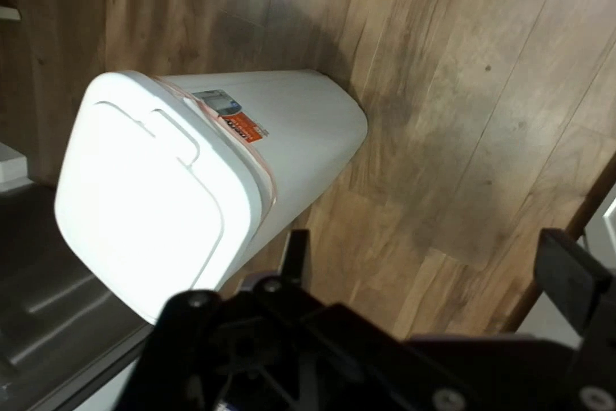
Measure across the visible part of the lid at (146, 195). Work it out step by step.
Actual size ≈ 31.0 cm
Opposite edges: (74, 125), (225, 272)
Apparent size = sqrt((225 - 74)^2 + (272 - 125)^2) = 211 px
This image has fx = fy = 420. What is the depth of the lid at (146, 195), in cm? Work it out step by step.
Depth = focal length * actual size / apparent size = 420 * 31.0 / 211 = 61.7 cm
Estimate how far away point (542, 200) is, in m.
0.963
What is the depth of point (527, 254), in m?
1.026
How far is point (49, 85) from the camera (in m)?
1.525
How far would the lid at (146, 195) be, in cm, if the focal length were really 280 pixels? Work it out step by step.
Depth = focal length * actual size / apparent size = 280 * 31.0 / 211 = 41.1 cm
